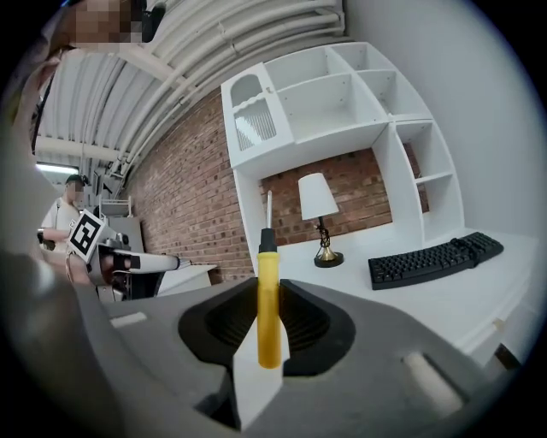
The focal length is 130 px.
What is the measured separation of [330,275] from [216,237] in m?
0.885

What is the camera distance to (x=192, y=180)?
1.098 m

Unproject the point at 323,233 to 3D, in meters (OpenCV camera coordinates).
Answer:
(0.231, 0.070, 0.533)

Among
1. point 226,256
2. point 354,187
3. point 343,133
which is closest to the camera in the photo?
point 343,133

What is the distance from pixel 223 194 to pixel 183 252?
0.807m

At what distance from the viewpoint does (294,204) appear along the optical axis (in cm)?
78.5

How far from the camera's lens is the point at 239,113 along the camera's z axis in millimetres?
542

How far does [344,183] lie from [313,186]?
12.90 inches

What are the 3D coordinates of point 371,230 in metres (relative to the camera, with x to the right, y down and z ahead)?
(0.525, 0.067, 0.569)

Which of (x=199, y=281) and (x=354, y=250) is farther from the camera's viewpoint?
(x=199, y=281)

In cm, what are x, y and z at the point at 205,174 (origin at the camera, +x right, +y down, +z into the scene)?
(-56.6, -38.4, 103.7)

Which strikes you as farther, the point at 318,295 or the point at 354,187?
the point at 354,187

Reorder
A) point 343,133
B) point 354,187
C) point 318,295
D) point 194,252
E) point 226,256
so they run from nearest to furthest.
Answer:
point 318,295, point 343,133, point 354,187, point 226,256, point 194,252

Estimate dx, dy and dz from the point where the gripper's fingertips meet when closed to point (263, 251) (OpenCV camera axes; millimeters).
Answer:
(1, -22, 9)

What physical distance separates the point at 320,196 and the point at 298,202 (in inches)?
11.75

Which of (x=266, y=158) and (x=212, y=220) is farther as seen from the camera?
(x=212, y=220)

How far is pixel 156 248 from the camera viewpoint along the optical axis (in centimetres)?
143.5

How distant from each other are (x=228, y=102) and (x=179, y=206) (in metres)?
1.076

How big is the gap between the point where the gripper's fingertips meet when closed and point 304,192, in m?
0.464

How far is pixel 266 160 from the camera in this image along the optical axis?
56.2cm

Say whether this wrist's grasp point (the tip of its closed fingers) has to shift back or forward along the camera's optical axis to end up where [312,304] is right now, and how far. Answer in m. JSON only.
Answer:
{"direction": "back", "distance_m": 0.040}

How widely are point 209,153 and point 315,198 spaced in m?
1.015

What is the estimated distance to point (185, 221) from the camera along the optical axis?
1.152 m

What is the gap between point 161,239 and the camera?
53.51 inches

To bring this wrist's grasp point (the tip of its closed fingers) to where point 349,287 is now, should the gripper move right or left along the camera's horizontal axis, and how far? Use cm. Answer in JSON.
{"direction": "right", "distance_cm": 23.2}

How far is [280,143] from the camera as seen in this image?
0.472 meters

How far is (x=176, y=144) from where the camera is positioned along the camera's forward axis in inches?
47.86
